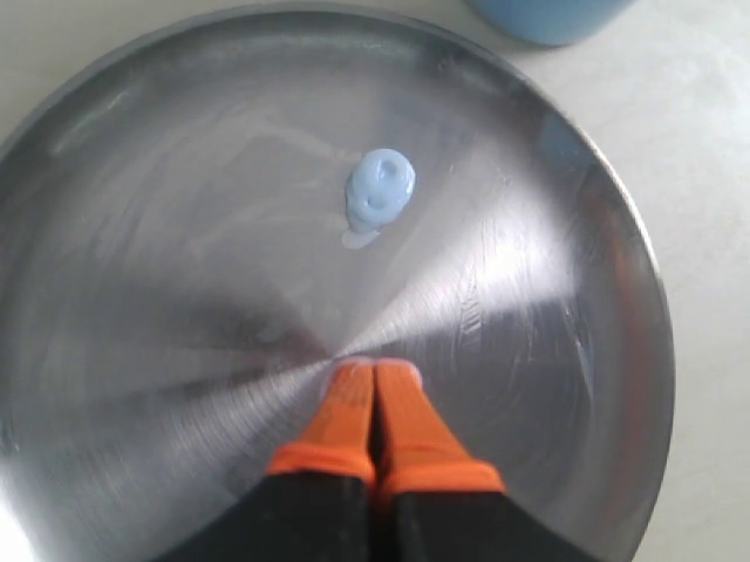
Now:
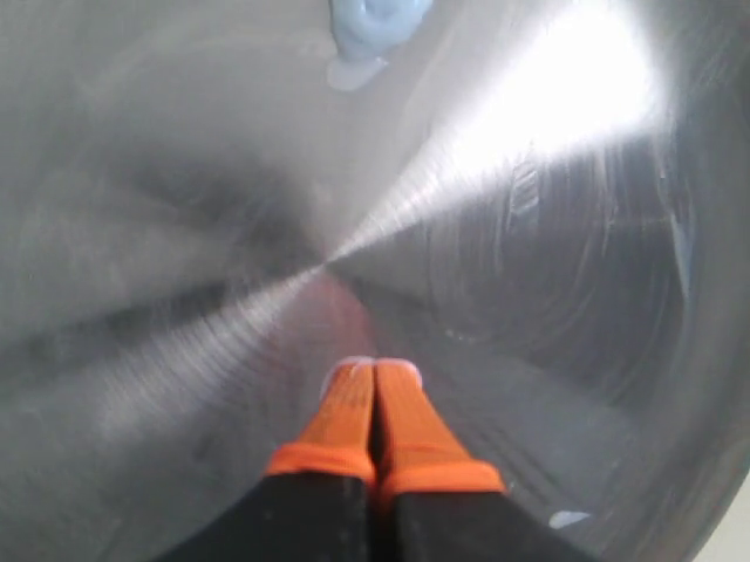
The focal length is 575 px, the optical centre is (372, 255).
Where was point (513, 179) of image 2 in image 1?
[462, 310]
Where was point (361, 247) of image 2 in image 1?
[358, 350]
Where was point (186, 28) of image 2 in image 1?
[258, 210]
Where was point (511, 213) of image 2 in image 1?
[462, 333]
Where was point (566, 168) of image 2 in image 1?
[499, 305]
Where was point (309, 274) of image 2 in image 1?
[322, 365]
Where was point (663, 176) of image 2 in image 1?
[569, 315]
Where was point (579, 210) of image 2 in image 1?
[509, 335]
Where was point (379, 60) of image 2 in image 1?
[374, 232]
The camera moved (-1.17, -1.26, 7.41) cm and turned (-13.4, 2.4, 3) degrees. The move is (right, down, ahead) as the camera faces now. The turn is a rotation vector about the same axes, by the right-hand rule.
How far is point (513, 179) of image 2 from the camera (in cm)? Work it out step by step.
Same point in image 1: (462, 310)
Lens distortion: small
Without the rotation = (462, 310) rotated by (13.4, -2.4, -3) degrees = (437, 171)
Parallax in x = 437 - 513 = -76 px
Pixels from centre = 437 - 372 = 65 px
Depth = (focal length * move right - pixels from centre * move ahead) / parallax = (575 * (-1.17) - 65 * 7.41) / (-76) = (-672.75 - 481.65) / (-76) = -1154.4 / (-76) = 15.2 cm
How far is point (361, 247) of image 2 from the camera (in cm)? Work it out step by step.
Same point in image 1: (358, 350)
Lens distortion: small
Without the rotation = (358, 350) rotated by (13.4, -2.4, -3) degrees = (335, 216)
Parallax in y = 216 - 247 = -31 px
Pixels from centre = 216 - 255 = -39 px
Depth = (focal length * move down - pixels from centre * move ahead) / parallax = (575 * (-1.26) - (-39) * 7.41) / (-31) = (-724.5 - (-288.99)) / (-31) = -435.51 / (-31) = 14.0 cm
